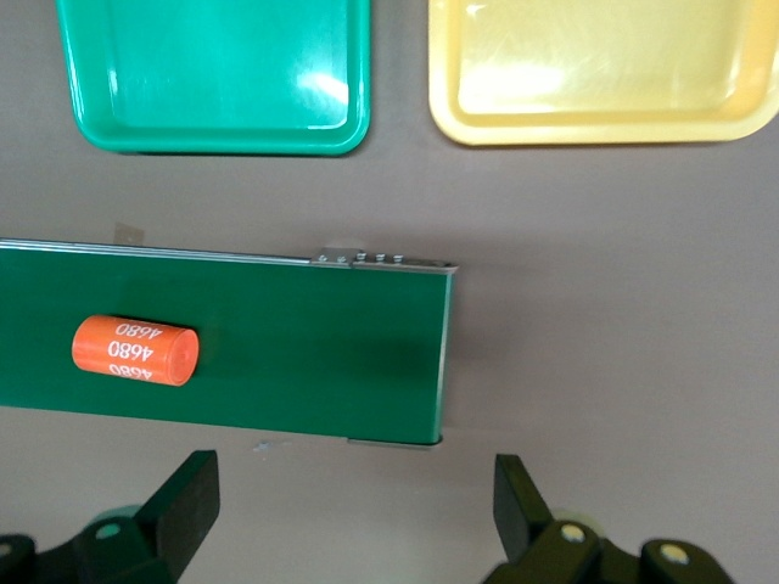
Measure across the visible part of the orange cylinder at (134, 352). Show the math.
Real size ~ 4.4 cm
Edges: (130, 377), (139, 322)
Size in the image = sqrt((139 - 130)**2 + (377 - 322)**2) = 56 px
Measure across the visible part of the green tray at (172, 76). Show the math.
Real size ~ 25.2 cm
Edges: (68, 77), (369, 77)
Size in the image = 369 - 68 = 301 px
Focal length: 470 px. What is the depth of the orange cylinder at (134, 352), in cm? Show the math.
Distance from the camera = focal length * real size / size in the image = 470 * 4.4 / 56 = 36.9 cm
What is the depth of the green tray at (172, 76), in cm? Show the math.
Distance from the camera = focal length * real size / size in the image = 470 * 25.2 / 301 = 39.3 cm
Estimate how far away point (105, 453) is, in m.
0.517
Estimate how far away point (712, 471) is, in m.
0.459
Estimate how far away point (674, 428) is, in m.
0.451
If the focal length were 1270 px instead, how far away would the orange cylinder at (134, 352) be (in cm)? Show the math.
Distance from the camera = focal length * real size / size in the image = 1270 * 4.4 / 56 = 99.8 cm
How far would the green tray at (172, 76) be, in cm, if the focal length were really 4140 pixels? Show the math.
Distance from the camera = focal length * real size / size in the image = 4140 * 25.2 / 301 = 346.6 cm
